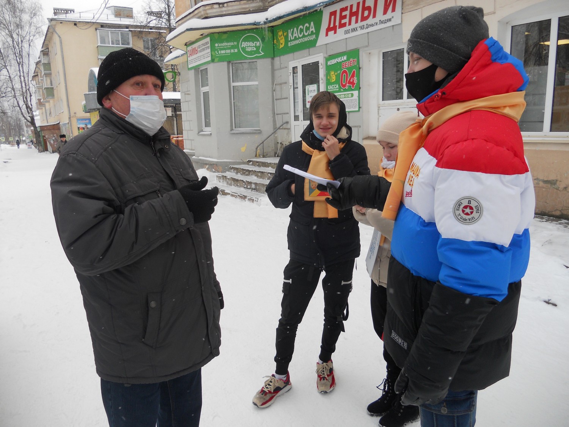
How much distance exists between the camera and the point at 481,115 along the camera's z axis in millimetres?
1132

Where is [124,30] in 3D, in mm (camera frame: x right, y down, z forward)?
(-14700, -16810, 33938)

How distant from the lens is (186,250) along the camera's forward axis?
165cm

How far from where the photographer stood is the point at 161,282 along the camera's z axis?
153cm

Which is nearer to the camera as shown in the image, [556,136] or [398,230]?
[398,230]

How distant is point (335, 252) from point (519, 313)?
6.66 feet

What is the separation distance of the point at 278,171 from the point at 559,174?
4.49m

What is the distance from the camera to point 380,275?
7.33ft

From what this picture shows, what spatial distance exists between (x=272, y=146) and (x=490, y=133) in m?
9.19

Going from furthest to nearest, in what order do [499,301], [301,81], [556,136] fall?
[301,81], [556,136], [499,301]

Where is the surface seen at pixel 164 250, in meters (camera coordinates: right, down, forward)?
(-0.51, 0.16, 1.56)

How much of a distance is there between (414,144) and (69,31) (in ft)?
129

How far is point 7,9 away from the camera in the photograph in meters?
31.8

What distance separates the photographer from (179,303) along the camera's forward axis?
62.8 inches

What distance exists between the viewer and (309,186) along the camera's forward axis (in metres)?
2.41

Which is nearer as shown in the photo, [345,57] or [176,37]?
[345,57]

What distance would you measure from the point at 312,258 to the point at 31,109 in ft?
139

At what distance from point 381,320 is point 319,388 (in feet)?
2.06

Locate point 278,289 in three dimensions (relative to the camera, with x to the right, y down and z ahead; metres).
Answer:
(-0.07, 0.81, 3.97)

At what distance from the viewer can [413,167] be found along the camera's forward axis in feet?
4.34

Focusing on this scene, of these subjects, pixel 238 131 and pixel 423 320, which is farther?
pixel 238 131

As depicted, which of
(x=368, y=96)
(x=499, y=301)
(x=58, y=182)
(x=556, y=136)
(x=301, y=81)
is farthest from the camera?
(x=301, y=81)

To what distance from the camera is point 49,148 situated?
118 feet
